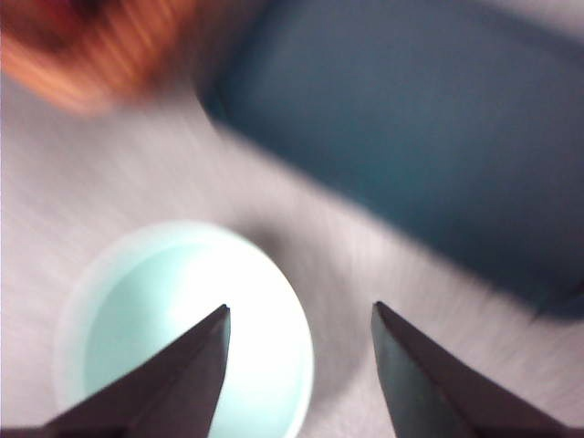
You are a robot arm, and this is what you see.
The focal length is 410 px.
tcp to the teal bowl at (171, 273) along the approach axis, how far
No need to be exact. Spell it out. ten centimetres
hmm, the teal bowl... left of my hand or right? left
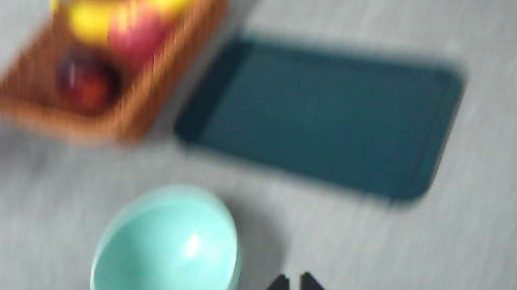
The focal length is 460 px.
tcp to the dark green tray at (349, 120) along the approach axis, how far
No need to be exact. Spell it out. thirty-three centimetres
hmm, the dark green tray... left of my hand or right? right
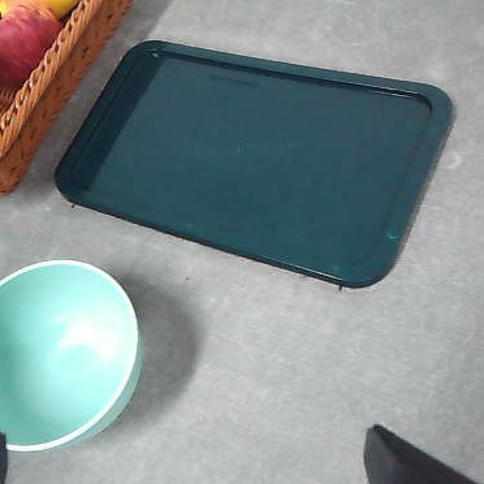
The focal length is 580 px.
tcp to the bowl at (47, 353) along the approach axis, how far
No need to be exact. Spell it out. twenty-six centimetres
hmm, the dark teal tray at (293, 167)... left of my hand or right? right
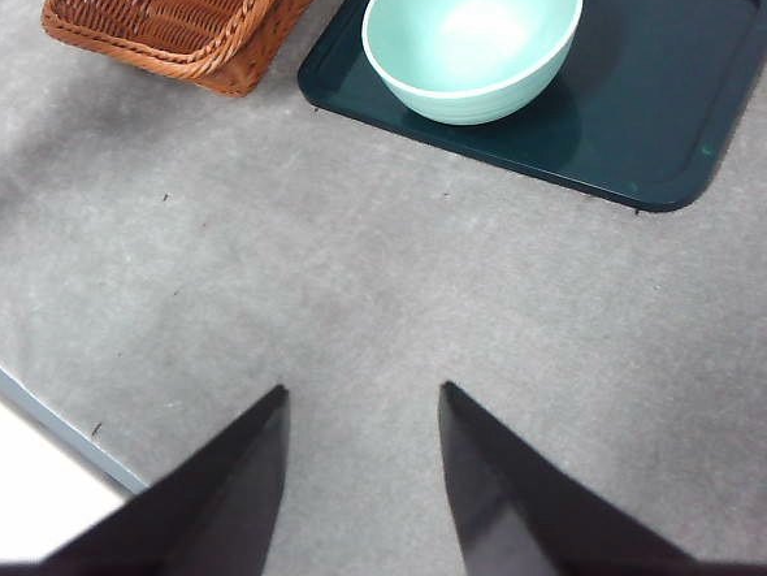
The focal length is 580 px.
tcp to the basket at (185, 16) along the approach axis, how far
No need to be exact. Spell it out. forty-one centimetres
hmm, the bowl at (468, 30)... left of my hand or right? right
